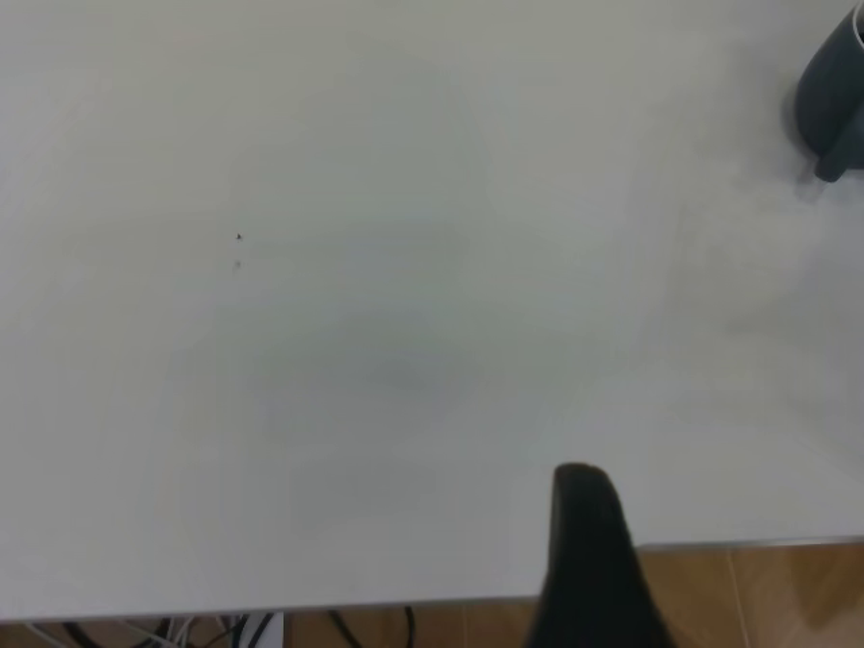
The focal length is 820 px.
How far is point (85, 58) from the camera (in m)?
0.58
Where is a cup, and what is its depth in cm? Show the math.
Location: (832, 93)
Edge pixels: (828, 38), (828, 181)
Size in pixels = 181 − 38 = 143 px
Real size ≈ 9.2 cm
Distance from the camera = focal length × real size ÷ size in pixels = 820 × 9.2 ÷ 143 = 52.8 cm
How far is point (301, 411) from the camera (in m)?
0.49
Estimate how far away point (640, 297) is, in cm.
52.4
